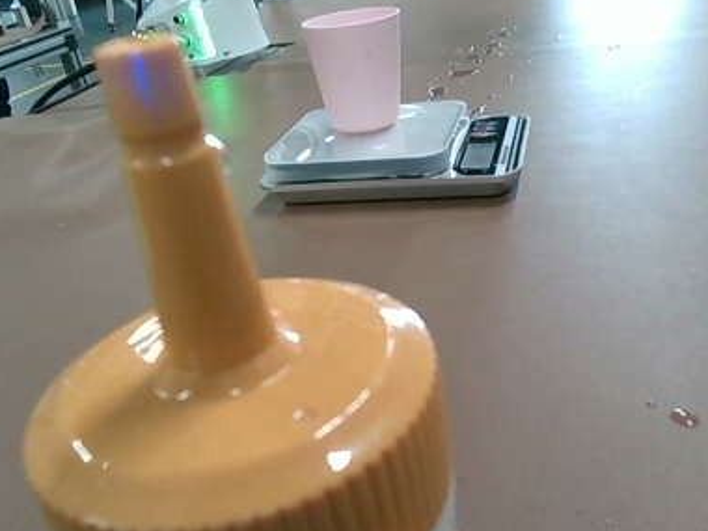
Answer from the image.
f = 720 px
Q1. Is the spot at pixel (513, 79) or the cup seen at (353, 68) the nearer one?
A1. cup seen at (353, 68)

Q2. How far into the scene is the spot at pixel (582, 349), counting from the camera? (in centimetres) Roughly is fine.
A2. 35

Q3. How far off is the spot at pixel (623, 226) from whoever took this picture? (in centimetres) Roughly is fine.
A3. 46

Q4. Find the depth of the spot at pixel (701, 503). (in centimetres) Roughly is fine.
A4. 25

